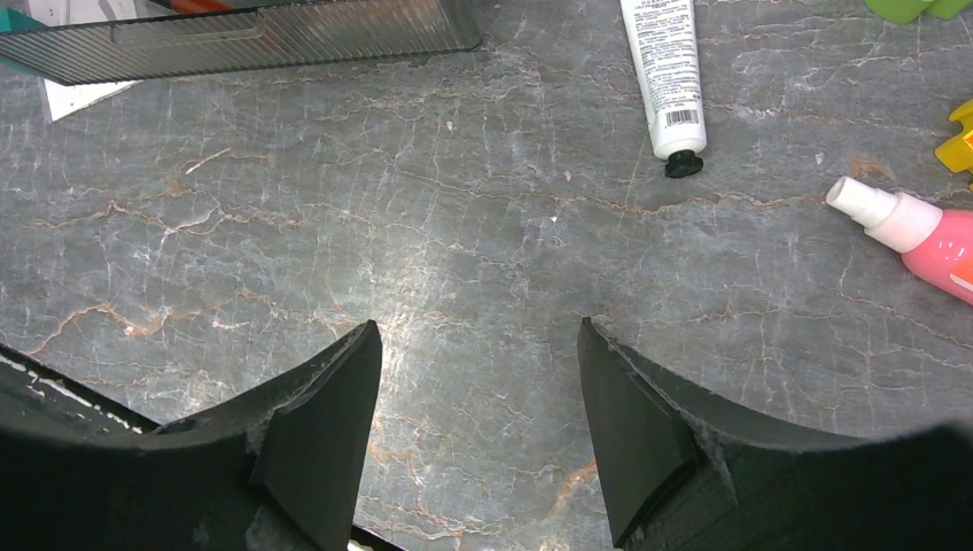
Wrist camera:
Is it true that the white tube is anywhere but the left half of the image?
yes
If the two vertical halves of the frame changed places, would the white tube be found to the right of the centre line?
no
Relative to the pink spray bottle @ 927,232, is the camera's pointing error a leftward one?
yes
